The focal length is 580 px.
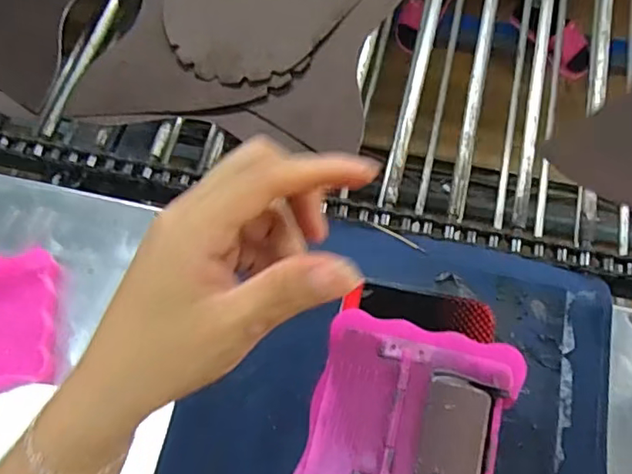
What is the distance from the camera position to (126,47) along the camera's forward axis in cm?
60.4

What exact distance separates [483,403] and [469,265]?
0.587 feet

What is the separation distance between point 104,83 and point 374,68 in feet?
0.90

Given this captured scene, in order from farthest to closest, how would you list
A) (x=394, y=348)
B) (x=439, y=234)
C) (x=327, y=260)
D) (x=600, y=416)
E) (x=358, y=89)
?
(x=358, y=89) > (x=439, y=234) > (x=600, y=416) > (x=394, y=348) > (x=327, y=260)

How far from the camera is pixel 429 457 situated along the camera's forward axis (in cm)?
29.4

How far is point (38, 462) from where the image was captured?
234mm

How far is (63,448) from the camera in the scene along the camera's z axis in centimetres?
23.3

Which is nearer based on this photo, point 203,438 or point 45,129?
point 203,438

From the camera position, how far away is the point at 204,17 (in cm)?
60.5

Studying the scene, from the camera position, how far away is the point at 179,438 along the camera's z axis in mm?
420

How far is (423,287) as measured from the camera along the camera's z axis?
460 millimetres

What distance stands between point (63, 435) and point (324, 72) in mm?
433

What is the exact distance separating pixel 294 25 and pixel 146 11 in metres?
0.16

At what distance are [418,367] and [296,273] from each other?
141 millimetres

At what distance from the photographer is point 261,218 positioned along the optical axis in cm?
25.7

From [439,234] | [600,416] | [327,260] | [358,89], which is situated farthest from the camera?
[358,89]

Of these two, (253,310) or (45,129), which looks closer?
(253,310)

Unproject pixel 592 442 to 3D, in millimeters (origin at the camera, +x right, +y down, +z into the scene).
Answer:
(197, 147, 409)

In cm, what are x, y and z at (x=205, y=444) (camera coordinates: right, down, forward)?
(-8.0, 15.1, 41.9)

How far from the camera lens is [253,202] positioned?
214mm

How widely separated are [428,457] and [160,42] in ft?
1.60

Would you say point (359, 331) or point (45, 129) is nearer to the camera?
point (359, 331)

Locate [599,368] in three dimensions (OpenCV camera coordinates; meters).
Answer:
(0.212, 0.098, 0.429)
